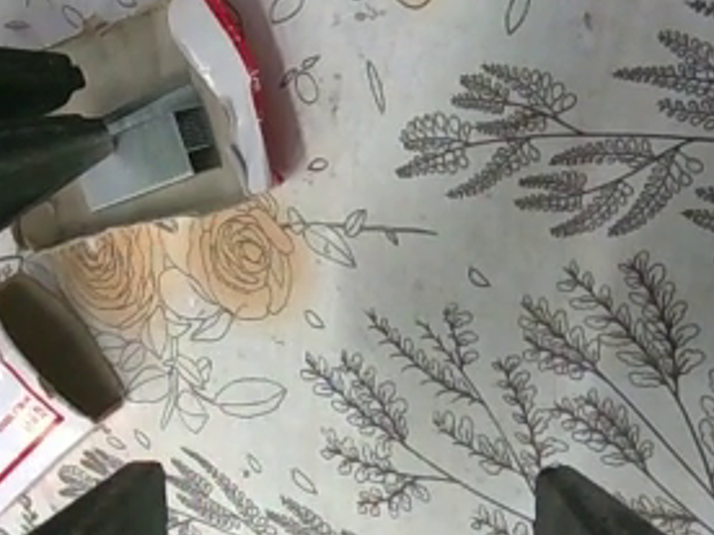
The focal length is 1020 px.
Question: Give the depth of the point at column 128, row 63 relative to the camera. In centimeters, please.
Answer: 19.5

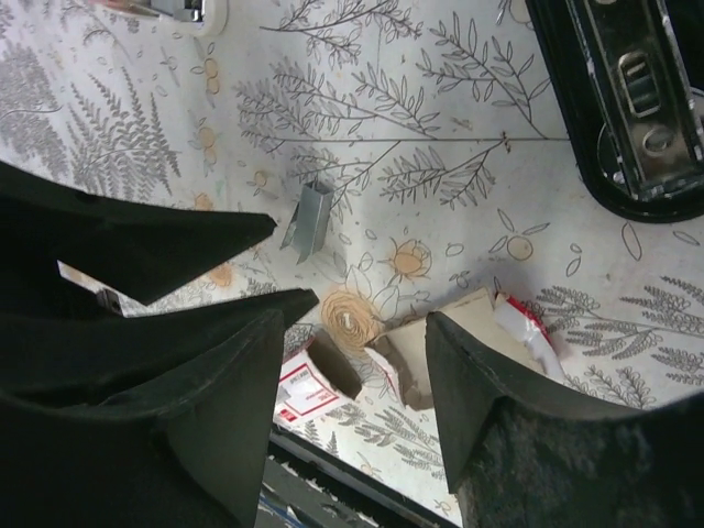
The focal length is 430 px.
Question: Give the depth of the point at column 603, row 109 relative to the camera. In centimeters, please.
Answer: 10.1

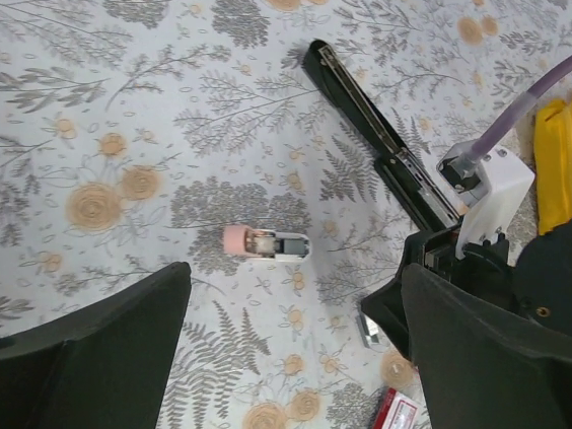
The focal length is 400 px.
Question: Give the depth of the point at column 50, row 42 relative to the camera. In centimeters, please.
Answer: 33.4

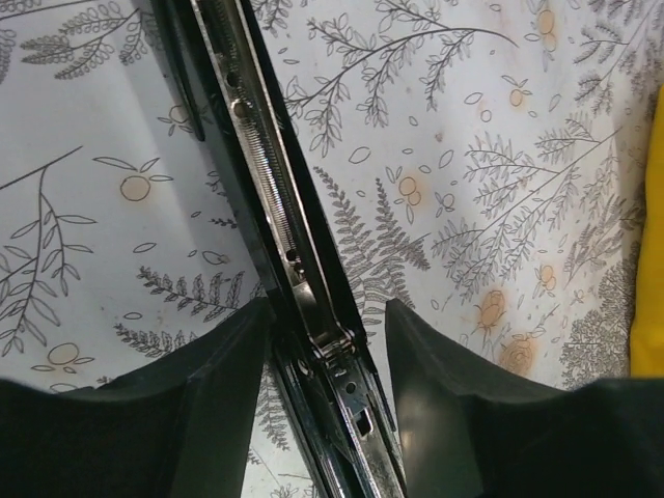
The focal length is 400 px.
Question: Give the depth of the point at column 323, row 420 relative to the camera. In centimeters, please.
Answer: 14.6

